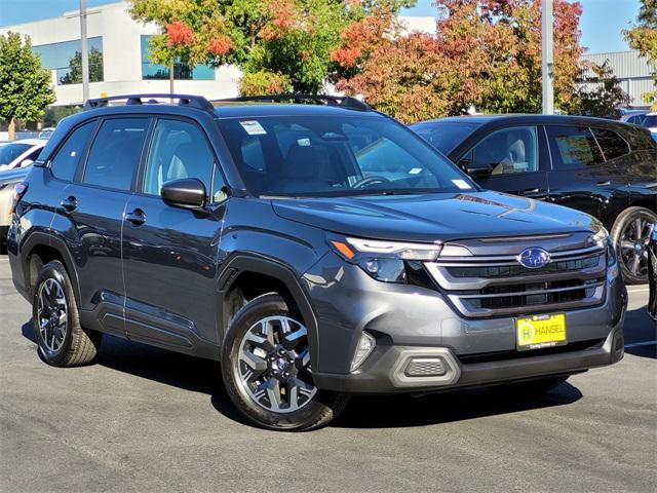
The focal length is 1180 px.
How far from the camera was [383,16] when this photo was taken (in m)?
34.2

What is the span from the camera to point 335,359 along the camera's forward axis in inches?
230

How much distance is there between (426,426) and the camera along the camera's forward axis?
6410 mm

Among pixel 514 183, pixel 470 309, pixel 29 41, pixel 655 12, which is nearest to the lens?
pixel 470 309

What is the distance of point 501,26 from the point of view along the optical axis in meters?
24.3

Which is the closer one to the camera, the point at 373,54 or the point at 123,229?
the point at 123,229

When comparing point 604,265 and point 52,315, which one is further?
point 52,315

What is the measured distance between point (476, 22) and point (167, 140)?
18520mm

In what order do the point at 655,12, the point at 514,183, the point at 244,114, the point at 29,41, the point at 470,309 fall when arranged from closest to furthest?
the point at 470,309
the point at 244,114
the point at 514,183
the point at 655,12
the point at 29,41

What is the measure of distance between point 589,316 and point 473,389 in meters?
1.45

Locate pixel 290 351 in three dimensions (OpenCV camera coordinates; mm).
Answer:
(-202, 551, 6195)

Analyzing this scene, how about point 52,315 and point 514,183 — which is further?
point 514,183

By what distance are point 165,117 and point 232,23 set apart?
3277 cm

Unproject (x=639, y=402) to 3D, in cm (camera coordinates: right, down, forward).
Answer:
(182, 91, 693)

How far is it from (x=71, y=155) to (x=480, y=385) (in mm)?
3931

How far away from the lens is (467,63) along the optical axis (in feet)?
79.8

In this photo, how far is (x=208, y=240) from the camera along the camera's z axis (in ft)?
21.9

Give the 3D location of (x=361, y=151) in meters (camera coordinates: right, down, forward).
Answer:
(0.21, -0.59, 7.38)

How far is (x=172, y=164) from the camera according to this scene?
24.2 feet

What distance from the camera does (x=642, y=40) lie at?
22.9 metres

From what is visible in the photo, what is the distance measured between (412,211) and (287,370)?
107 cm

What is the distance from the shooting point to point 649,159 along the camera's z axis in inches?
506

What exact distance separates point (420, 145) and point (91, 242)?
2.25 metres
